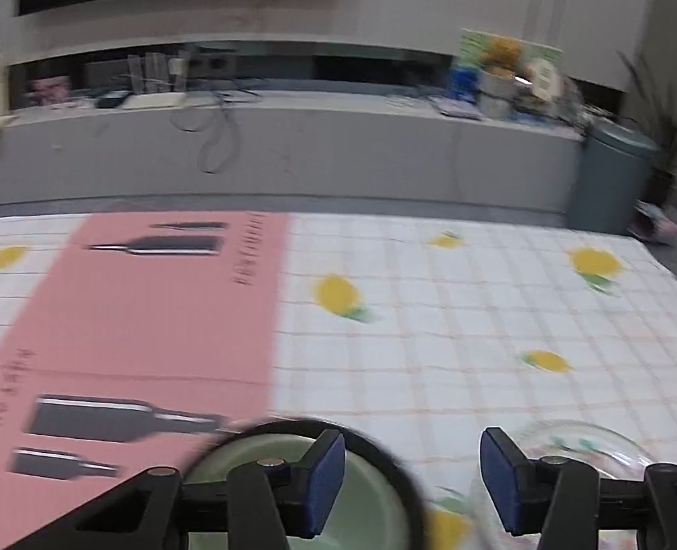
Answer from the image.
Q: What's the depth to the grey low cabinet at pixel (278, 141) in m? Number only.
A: 1.59
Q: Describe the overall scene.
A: A two-fingered gripper is held over a table covered with a patterned cloth, with a round dark-rimmed dish and a clear dish close to it. Beyond the table is a long, low grey unit with cables and assorted items on top. A grey bin stands at the right.
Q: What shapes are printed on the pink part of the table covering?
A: Dark grey bottle shapes are printed on it.
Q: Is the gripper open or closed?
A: Open
